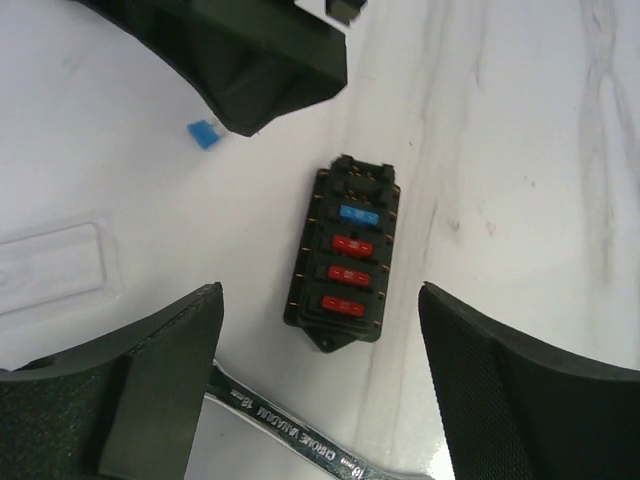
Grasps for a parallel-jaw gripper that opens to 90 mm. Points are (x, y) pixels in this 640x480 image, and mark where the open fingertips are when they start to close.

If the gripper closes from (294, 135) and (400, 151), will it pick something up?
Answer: No

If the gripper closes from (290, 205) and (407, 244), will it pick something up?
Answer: Yes

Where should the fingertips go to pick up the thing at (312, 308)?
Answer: [[280, 241], [405, 268]]

